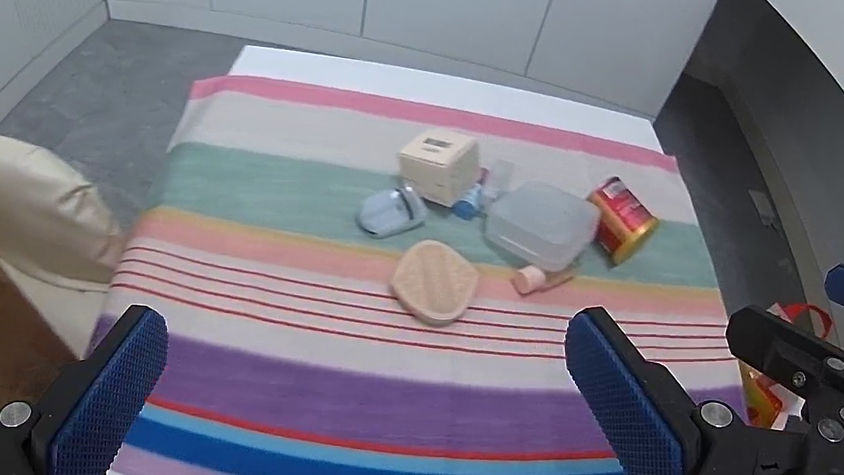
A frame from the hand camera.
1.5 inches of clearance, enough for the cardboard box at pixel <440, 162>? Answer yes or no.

no

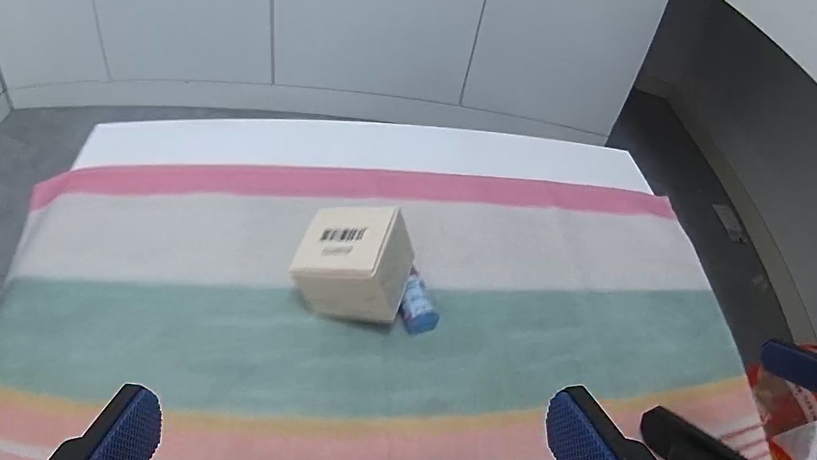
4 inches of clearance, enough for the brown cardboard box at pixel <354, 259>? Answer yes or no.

yes

